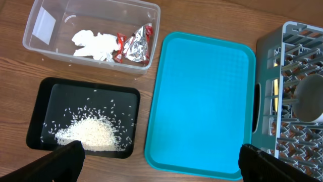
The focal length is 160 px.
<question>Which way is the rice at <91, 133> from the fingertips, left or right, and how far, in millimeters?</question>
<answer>That's 198mm to the left.</answer>
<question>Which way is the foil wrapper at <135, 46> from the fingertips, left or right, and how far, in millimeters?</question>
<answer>That's 79mm to the left.</answer>
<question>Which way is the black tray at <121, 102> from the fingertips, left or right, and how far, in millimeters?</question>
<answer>That's 118mm to the left.</answer>
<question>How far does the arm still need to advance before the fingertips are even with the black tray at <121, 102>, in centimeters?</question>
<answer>Estimated 34.8cm.</answer>
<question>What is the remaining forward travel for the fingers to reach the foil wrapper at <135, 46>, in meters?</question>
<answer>Roughly 0.424m ahead of the tips.</answer>
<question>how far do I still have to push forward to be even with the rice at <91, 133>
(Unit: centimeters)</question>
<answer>28.9cm along the approach axis.</answer>
